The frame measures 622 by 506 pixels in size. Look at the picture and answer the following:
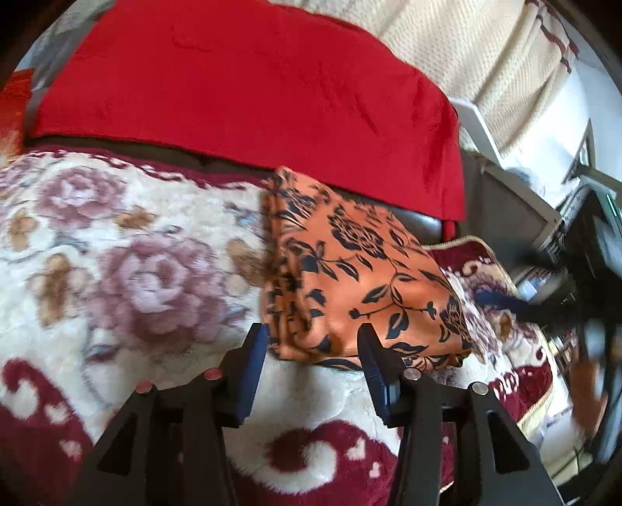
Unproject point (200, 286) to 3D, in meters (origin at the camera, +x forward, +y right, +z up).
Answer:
(0.184, -0.090, -0.018)

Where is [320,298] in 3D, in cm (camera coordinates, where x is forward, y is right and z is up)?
(15.4, 0.7, -2.2)

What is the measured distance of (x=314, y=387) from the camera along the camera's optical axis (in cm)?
15.1

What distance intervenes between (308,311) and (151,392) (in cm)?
9.9

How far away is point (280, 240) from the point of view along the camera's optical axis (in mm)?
191

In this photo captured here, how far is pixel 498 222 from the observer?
721mm

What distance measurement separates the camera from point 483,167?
0.766m

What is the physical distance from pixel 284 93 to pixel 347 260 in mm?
396

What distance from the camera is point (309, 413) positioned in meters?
0.135

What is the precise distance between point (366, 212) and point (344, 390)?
24.4cm

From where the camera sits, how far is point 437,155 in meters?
0.547

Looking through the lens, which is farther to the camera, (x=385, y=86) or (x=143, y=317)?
(x=385, y=86)

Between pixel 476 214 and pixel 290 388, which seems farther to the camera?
pixel 476 214

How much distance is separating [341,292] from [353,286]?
0.018 m

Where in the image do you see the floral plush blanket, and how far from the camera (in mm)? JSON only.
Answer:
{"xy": [136, 273], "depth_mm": 168}

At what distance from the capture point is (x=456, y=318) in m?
0.219

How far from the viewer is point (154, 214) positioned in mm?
224

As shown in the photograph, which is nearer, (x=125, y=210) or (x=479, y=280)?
(x=125, y=210)

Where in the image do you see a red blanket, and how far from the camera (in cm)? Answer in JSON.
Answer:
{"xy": [253, 86], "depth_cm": 36.4}

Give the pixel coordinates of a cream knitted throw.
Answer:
(467, 47)
